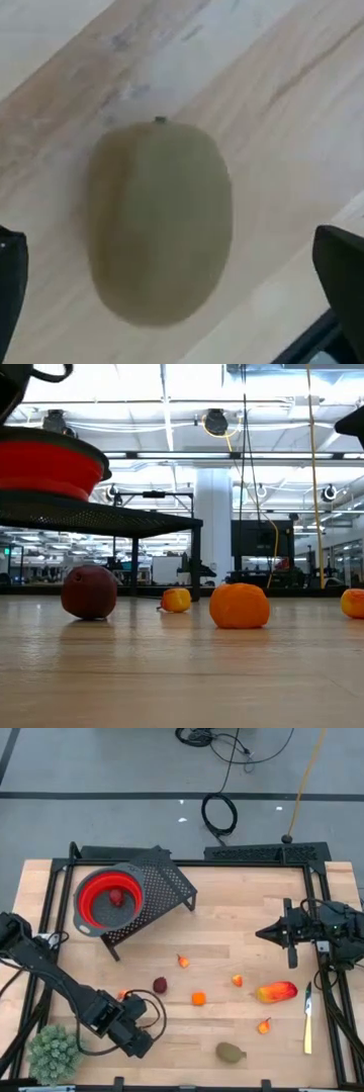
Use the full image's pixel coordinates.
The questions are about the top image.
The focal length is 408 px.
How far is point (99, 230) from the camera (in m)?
0.13
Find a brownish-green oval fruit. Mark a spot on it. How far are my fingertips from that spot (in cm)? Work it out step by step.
Where the fingertips would meet: at (170, 241), depth ≈ 11.0 cm
Brownish-green oval fruit: at (160, 216), depth ≈ 11.9 cm
Ahead = object depth - fingertip depth = 11.9 - 11.0 = 0.9 cm
Right of the fingertips ≈ -0.2 cm
Down from the fingertips ≈ -0.5 cm
Distance = √(ahead² + right² + down²) = √(0.9² + (-0.2)² + (-0.5)²) = 1.0 cm
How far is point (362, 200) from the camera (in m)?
0.20
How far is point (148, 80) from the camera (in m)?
0.15
